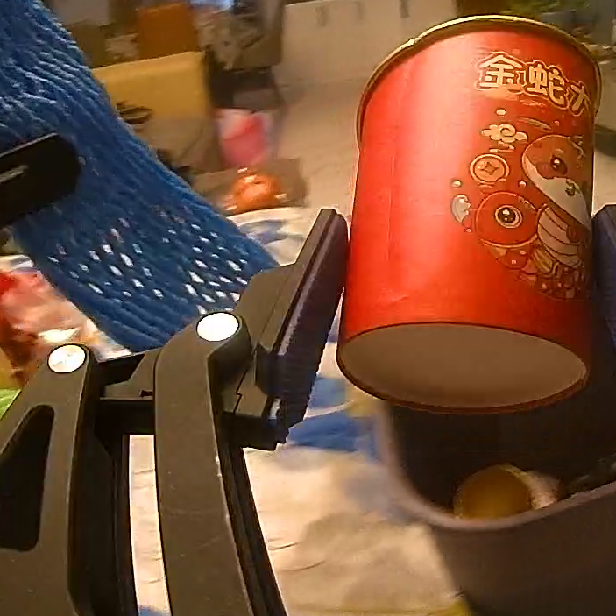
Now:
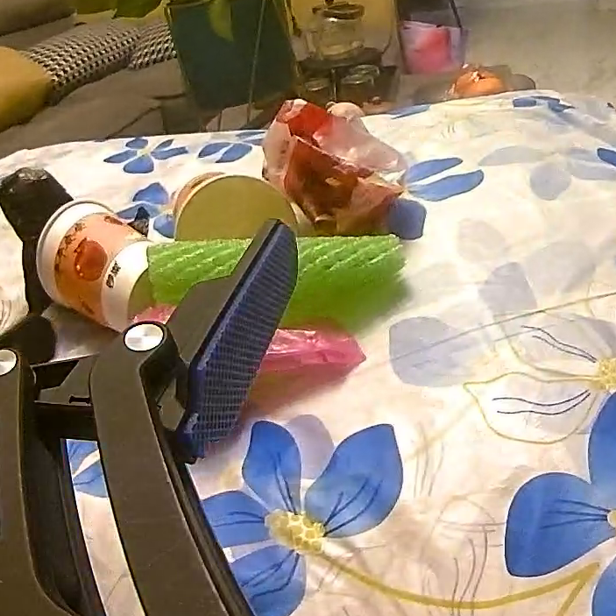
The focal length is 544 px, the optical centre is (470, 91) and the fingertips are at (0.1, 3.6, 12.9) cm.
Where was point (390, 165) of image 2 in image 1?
[63, 324]
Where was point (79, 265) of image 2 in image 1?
out of view
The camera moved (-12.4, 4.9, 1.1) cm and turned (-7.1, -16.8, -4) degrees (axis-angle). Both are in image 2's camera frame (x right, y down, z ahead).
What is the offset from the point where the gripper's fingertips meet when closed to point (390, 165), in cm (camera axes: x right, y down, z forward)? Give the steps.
Same point in image 1: (63, 324)
Lens distortion: too large to triangulate
Depth by eye: about 30.0 cm
Right of the camera = (x - centre x) * depth / focal length = (390 - 470) * 30.0 / 544 = -4.4 cm
Down from the camera = (y - centre y) * depth / focal length = (165 - 91) * 30.0 / 544 = 4.1 cm
Offset = (right, down, depth) - fingertips = (-4.4, 4.1, 30.0) - (0.1, 3.6, 12.9) = (-4.5, 0.5, 17.1) cm
If I closed now, would that point be between the fingertips? no
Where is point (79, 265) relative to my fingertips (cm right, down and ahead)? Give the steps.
Same point in image 1: out of view, so can't triangulate
Depth by eye: about 22.3 cm
Right of the camera: about -20.9 cm
Down from the camera: about 9.3 cm
Offset = (right, down, depth) - fingertips = (-20.9, 9.3, 22.3) - (0.1, 3.6, 12.9) = (-21.0, 5.7, 9.4) cm
If I closed now, would that point be between the fingertips? no
